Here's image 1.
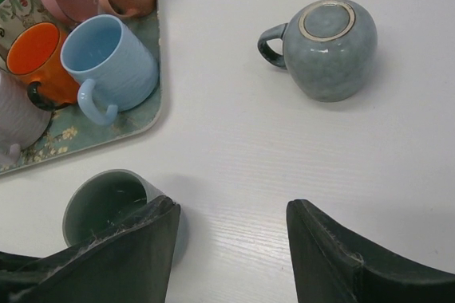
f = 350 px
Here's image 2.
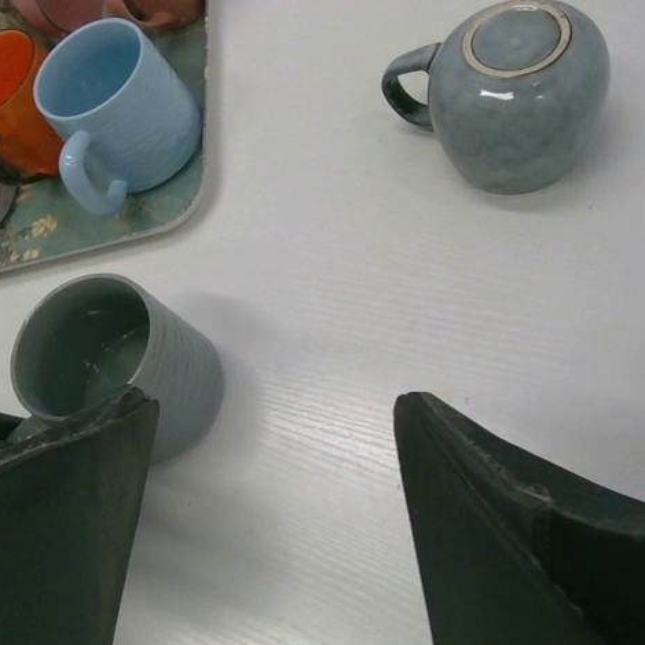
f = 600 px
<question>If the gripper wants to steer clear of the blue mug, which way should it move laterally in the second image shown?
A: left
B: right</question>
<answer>B: right</answer>
